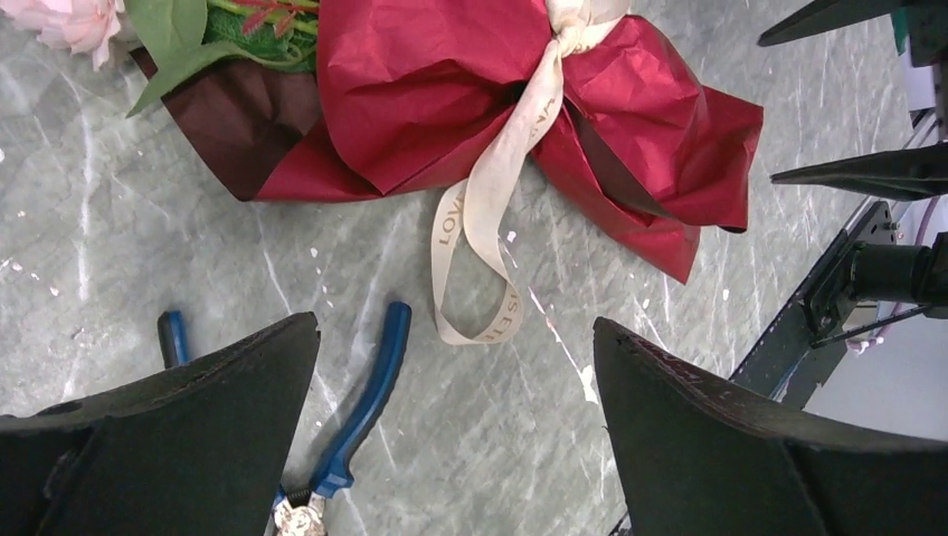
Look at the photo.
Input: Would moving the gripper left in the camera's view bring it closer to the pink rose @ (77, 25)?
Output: yes
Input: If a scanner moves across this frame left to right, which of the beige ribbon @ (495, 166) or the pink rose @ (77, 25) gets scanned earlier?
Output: the pink rose
